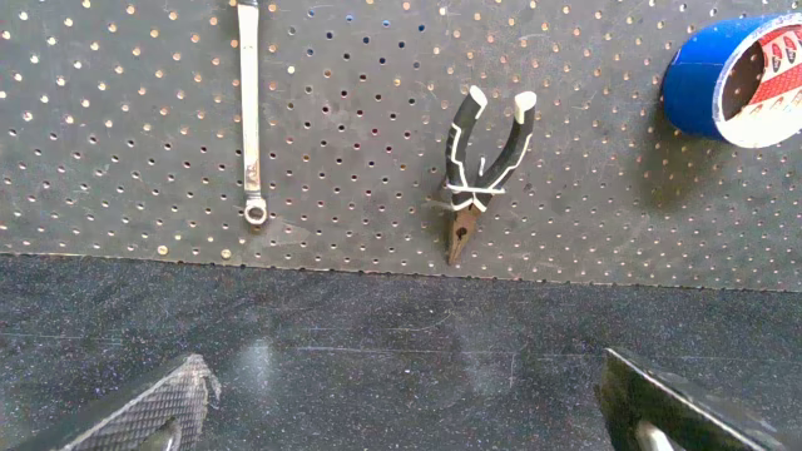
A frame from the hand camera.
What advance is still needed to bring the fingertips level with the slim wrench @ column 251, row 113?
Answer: approximately 22.4 centimeters
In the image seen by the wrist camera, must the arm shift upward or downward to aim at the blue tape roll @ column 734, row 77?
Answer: up
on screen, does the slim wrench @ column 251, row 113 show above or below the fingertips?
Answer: above
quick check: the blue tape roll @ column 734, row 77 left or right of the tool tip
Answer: right
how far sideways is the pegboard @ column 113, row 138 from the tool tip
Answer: left: 22.1 centimeters
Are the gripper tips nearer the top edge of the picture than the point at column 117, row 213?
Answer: no
